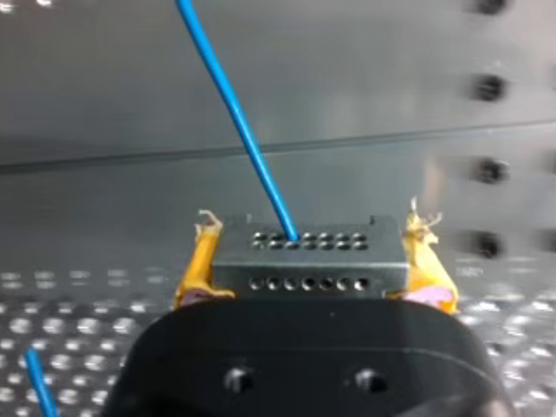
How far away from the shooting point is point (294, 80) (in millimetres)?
209

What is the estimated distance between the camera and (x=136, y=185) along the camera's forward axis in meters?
0.239

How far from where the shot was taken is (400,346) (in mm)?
74

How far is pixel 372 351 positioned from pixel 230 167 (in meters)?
0.160

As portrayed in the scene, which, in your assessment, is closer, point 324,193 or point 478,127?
point 478,127

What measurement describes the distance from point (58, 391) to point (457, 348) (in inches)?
10.28

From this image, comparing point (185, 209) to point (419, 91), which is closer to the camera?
point (419, 91)

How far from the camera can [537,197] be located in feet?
0.642

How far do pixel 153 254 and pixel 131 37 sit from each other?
96 mm

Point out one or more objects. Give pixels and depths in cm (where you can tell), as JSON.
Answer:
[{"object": "grey connector", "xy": [306, 270], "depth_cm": 10.9}, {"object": "thin blue cable", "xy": [237, 122]}]

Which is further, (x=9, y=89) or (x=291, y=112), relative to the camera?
(x=9, y=89)

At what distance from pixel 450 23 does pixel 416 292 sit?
0.122 metres

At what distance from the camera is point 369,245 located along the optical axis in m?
0.114

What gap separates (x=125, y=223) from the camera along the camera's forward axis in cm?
24.6

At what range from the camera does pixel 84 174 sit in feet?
0.802

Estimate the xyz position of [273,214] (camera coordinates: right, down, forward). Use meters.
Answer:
(-0.002, 0.003, 0.226)

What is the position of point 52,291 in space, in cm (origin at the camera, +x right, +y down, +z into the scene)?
(-11.1, 4.1, 26.5)

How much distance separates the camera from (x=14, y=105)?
0.245 meters
